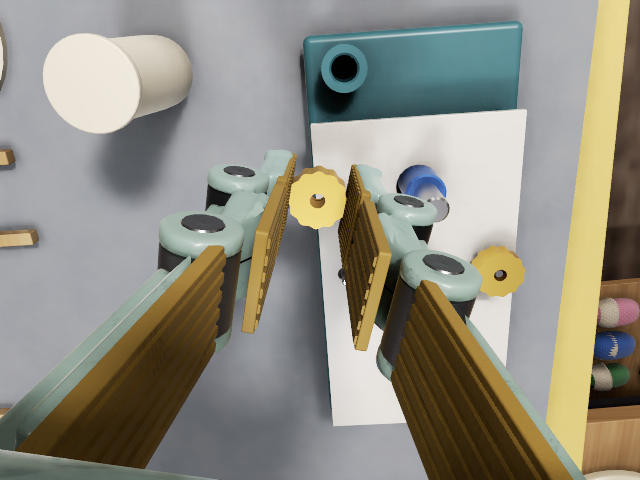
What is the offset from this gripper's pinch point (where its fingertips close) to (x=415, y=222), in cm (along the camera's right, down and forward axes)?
(3.3, 0.6, -3.3)

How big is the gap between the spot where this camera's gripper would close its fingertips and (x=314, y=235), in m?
0.110

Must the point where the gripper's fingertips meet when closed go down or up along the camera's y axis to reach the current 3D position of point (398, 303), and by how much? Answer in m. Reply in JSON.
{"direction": "down", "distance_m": 0.028}

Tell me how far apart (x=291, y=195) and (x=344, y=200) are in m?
0.023

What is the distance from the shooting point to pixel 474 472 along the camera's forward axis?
0.087m

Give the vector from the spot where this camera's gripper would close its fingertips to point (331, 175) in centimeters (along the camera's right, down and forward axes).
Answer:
(0.6, -1.6, 0.9)

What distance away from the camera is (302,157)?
11.48 inches

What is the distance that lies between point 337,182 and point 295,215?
23mm

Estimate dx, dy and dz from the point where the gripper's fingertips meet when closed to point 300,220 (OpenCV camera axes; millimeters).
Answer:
(-7, 3, 17)

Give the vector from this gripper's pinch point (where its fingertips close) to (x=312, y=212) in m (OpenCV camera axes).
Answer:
(-0.002, 0.000, 0.016)

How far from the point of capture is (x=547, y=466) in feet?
0.233

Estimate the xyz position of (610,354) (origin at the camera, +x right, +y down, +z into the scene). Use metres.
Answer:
(0.616, 0.243, 1.058)

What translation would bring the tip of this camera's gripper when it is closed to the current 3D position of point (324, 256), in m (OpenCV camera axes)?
(0.004, 0.021, 0.074)

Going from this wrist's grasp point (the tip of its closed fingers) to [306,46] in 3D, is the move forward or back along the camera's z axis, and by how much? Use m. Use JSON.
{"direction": "forward", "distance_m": 0.055}

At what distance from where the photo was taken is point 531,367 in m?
0.345

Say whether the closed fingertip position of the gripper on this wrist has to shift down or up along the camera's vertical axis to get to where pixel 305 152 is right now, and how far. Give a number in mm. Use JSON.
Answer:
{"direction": "up", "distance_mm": 39}

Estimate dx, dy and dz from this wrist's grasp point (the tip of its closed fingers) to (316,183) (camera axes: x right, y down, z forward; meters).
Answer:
(0.000, -0.012, 0.011)

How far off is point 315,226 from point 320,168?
25 millimetres

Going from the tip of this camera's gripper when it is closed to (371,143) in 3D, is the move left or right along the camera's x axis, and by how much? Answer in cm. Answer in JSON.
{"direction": "right", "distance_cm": 2.7}

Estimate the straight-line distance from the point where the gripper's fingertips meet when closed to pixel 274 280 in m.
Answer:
0.131
